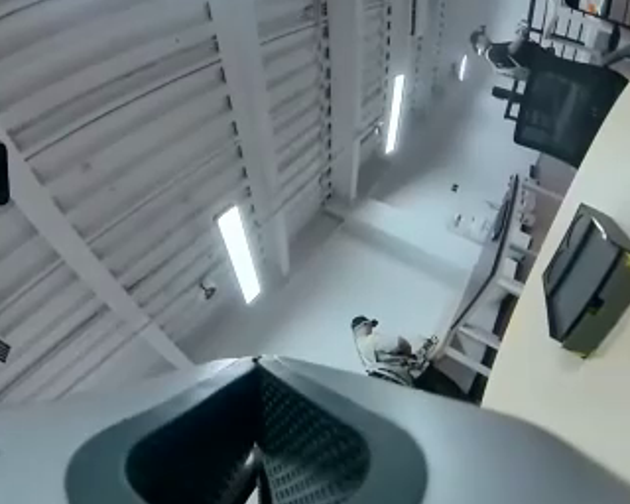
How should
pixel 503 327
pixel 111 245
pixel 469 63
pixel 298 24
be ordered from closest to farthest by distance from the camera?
1. pixel 111 245
2. pixel 298 24
3. pixel 503 327
4. pixel 469 63

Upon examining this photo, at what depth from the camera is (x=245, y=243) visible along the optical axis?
2213 mm

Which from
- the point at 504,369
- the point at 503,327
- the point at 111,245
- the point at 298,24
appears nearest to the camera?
the point at 504,369

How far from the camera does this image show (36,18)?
75.6 centimetres

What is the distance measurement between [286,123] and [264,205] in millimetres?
909

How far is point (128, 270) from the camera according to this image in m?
2.080

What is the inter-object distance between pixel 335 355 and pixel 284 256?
50.13 inches

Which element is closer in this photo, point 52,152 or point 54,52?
point 54,52

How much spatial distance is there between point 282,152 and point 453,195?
309.7 centimetres

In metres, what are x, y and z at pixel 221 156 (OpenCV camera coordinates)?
(-0.788, -0.810, 2.332)

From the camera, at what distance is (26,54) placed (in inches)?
32.16

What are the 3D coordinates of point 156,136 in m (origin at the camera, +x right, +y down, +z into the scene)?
(-1.083, -0.781, 1.731)

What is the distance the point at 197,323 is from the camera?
321.7 centimetres

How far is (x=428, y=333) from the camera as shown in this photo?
138.85 inches

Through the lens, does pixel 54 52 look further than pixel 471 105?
No

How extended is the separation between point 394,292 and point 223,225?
2.633 metres

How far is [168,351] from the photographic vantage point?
2.638m

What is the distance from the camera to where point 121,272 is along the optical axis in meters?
2.018

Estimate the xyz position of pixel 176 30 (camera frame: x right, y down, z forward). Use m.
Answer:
(-0.859, -1.428, 1.429)

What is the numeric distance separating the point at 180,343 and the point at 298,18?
3661 millimetres

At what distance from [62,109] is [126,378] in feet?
8.821

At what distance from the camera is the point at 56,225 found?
126.8 cm

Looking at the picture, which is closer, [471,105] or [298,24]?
[298,24]
